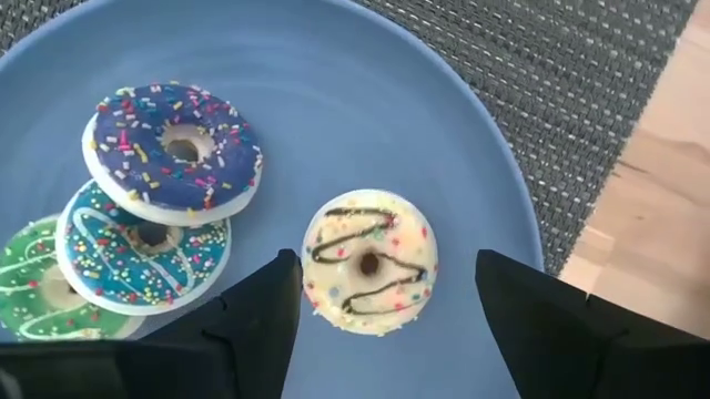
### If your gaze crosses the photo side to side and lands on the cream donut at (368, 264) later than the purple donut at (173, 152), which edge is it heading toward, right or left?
Right.

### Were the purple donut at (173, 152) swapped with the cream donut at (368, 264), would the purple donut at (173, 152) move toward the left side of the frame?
No.

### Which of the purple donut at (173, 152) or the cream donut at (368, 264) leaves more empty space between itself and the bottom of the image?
The purple donut.

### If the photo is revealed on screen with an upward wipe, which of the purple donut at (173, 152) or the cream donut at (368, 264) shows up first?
The cream donut.

